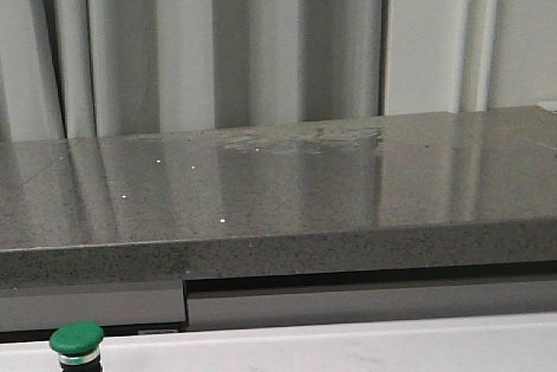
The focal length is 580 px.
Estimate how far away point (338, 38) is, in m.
1.065
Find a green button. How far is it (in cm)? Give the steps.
Location: (74, 339)
Edges: (50, 339), (102, 339)
Apparent size = 102 − 50 = 52 px
Physical size ≈ 3.7 cm
Distance = focal length × physical size / apparent size = 580 × 3.7 / 52 = 41.3 cm
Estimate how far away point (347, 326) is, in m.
0.552
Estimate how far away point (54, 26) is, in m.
1.067
